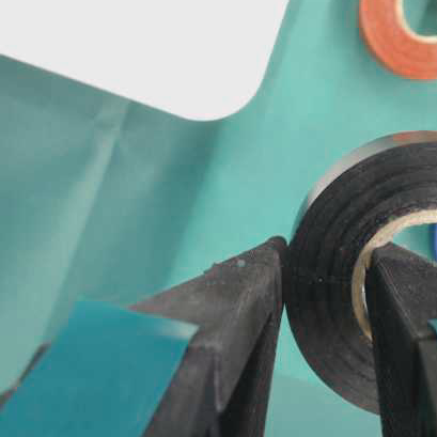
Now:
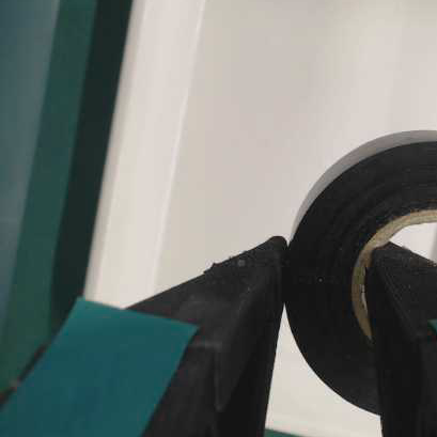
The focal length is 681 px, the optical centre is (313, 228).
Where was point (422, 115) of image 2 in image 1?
out of view
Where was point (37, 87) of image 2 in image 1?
out of view
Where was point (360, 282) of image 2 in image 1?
moved
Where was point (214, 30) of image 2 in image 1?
out of view
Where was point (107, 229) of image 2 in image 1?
out of view
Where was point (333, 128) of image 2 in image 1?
out of view
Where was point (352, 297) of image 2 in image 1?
moved
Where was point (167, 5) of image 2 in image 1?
out of view
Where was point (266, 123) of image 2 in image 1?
out of view
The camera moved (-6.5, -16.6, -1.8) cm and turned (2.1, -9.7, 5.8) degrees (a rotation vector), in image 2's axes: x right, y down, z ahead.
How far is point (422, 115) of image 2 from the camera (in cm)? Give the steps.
Match in image 1: out of view, so can't triangulate
Estimated depth ≈ 38.1 cm
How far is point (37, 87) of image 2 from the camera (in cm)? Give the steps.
Match in image 1: out of view, so can't triangulate
Estimated depth ≈ 38.8 cm
